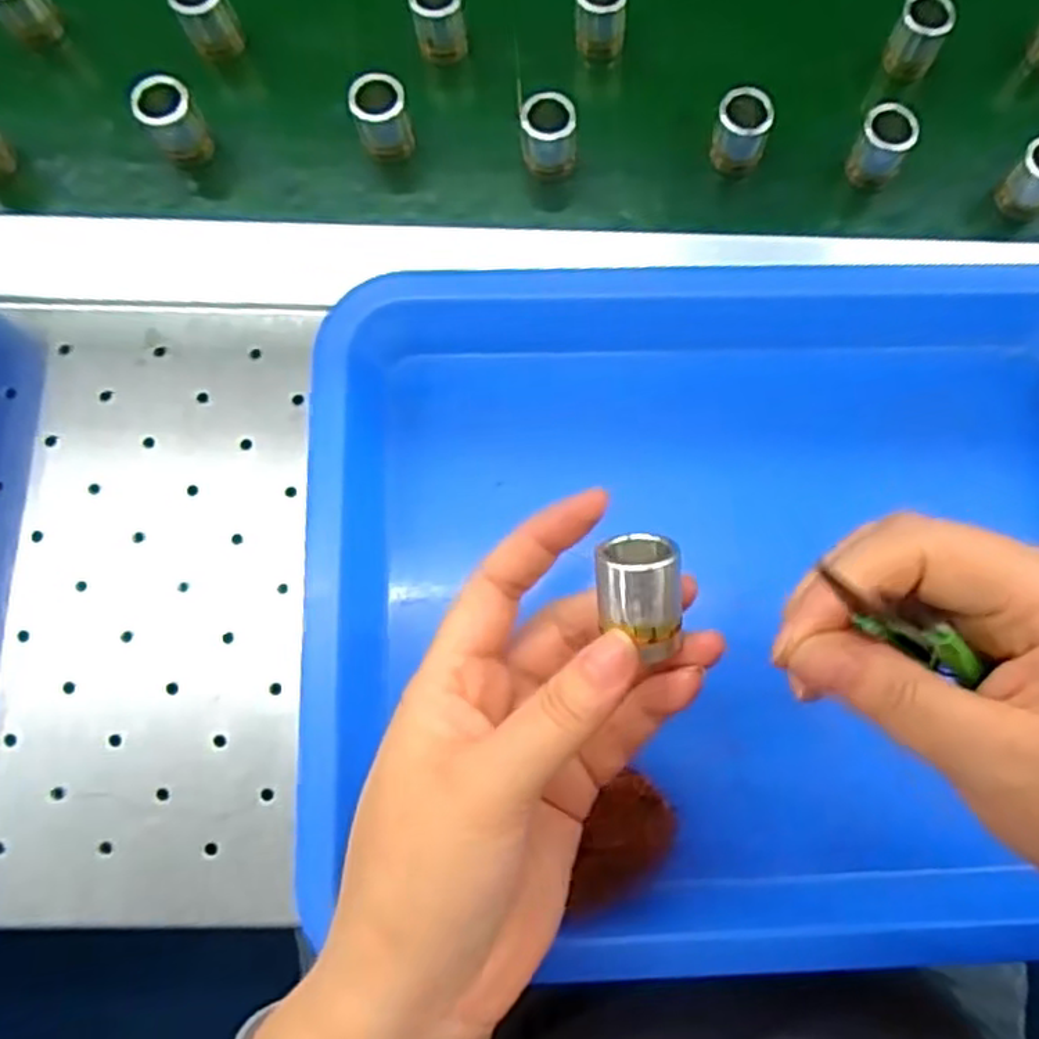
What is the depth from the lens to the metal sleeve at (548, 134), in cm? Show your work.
Opposite edges: (548, 91), (548, 178)
True size across the view: about 3.9 cm
Apparent size = 178 - 91 = 87 px
Focal length: about 830 px
Depth = focal length * true size / apparent size = 830 * 3.9 / 87 = 37.2 cm
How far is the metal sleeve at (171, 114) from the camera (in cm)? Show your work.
Opposite edges: (146, 76), (195, 165)
True size across the view: about 4.4 cm
Apparent size = sqrt((195 - 146)^2 + (165 - 76)^2) = 102 px
Depth = focal length * true size / apparent size = 830 * 4.4 / 102 = 35.8 cm
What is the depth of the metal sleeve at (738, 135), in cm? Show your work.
Opposite edges: (752, 85), (732, 174)
True size across the view: about 4.1 cm
Apparent size = sqrt((752 - 732)^2 + (174 - 85)^2) = 91 px
Depth = focal length * true size / apparent size = 830 * 4.1 / 91 = 37.4 cm
